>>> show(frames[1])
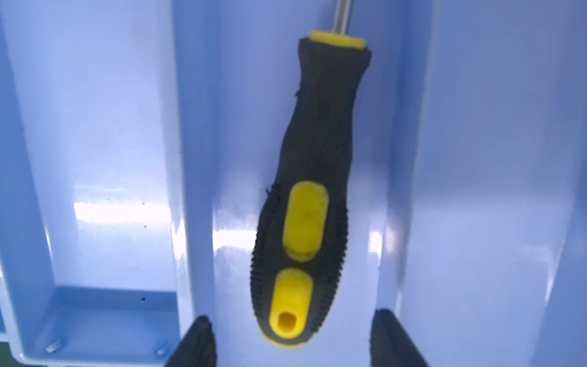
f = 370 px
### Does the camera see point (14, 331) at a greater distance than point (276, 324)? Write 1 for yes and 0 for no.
1

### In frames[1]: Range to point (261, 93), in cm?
The camera is 12.5 centimeters from point (261, 93).

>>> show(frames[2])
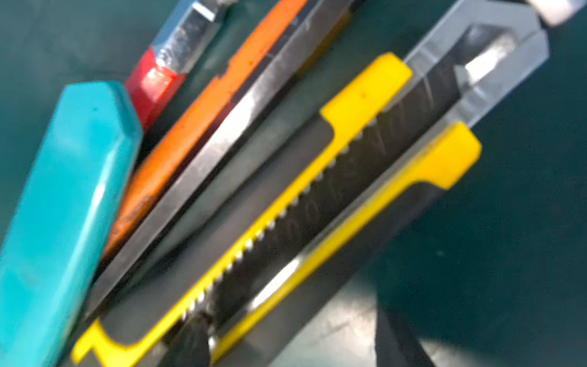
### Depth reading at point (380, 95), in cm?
I'd say 7.1 centimeters.

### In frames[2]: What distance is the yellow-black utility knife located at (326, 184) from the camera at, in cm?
Around 7.9 centimeters.

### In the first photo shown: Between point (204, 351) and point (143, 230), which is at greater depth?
Point (143, 230) is more distant.

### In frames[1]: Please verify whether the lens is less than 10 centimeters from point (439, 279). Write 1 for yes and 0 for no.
0

